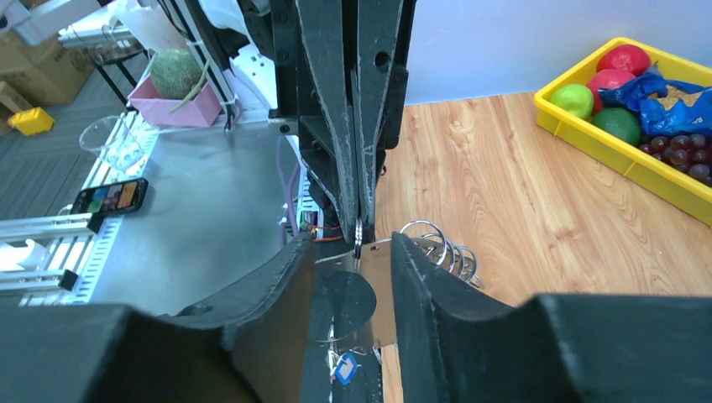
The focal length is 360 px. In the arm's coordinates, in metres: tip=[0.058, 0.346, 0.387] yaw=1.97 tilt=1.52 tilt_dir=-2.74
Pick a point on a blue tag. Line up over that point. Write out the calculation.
Blue tag: pixel (344, 365)
Going straight down, the gripper lands at: (385, 393)
Gap right in the image ≈ -0.050 m
Gap up in the image ≈ 0.032 m
Image right, in the arm's axes = (cos(yaw), sin(yaw)) = (cos(1.97), sin(1.97)) = (-0.389, 0.921)
Image up, in the arm's axes = (-sin(yaw), cos(yaw)) = (-0.921, -0.389)
Move = gap right × image right + gap up × image up = -0.050 × (-0.389, 0.921) + 0.032 × (-0.921, -0.389) = (-0.010, -0.058) m
Goal = tip + move = (0.058, 0.346) + (-0.010, -0.058) = (0.048, 0.288) m
Length of the move = √((-0.010)² + (-0.058)²) = 0.059 m
Lined up to begin with (within 0.02 m)? 0.059 ≥ 0.02, so no
